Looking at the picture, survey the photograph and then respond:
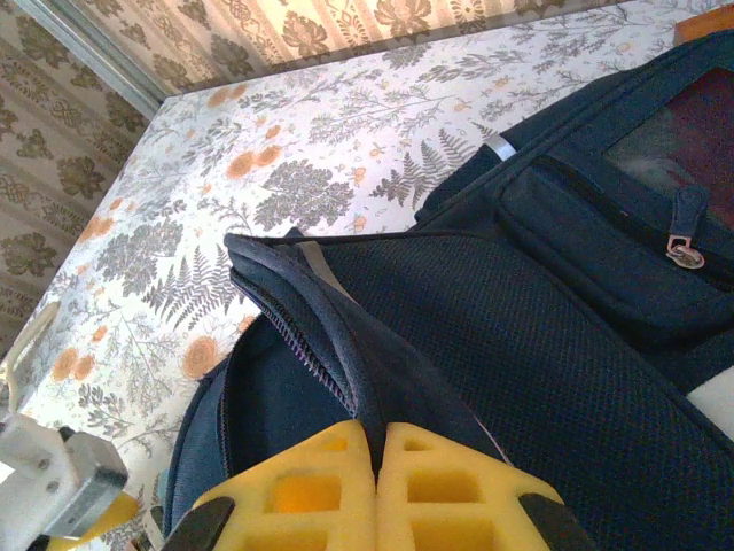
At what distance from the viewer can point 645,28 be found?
1.173 feet

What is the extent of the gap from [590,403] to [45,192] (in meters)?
0.778

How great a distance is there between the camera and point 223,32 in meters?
0.605

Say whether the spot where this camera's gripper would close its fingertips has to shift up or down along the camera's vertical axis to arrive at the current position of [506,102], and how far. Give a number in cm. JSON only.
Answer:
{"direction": "up", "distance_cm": 18.6}

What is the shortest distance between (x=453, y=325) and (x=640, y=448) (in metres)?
0.073

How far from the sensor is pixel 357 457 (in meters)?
0.074

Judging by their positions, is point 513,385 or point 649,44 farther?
point 649,44

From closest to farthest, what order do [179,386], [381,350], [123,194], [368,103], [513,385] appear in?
[381,350] → [513,385] → [179,386] → [368,103] → [123,194]

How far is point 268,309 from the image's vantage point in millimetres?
138

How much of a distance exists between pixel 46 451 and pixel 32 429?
16 mm

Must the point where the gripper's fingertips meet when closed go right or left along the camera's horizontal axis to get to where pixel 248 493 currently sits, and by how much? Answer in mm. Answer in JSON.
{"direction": "left", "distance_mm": 19}

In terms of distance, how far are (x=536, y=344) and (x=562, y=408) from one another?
0.025 m

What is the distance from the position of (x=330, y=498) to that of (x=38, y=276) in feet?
2.528

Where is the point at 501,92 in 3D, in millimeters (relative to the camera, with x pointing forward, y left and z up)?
(397, -117, 163)

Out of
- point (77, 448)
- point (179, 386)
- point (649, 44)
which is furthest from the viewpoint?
point (179, 386)

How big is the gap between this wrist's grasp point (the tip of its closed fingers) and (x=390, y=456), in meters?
0.020

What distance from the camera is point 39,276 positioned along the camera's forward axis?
0.666 metres

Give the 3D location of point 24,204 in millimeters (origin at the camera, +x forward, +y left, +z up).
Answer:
(644, 503, 102)

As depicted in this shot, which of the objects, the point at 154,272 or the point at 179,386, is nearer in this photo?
the point at 179,386

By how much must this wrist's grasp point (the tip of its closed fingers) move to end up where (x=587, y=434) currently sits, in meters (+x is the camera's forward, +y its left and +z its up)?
(0.054, -0.071, -0.017)

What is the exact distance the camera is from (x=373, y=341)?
0.116m

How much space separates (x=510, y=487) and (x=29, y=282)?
79.1cm

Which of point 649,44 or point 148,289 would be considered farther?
point 148,289

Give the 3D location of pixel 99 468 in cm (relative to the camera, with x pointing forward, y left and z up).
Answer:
(24.0, 14.7, -10.5)

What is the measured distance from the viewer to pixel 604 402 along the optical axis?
154 mm

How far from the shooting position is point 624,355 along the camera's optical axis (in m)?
0.168

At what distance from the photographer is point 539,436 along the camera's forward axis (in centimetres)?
14.7
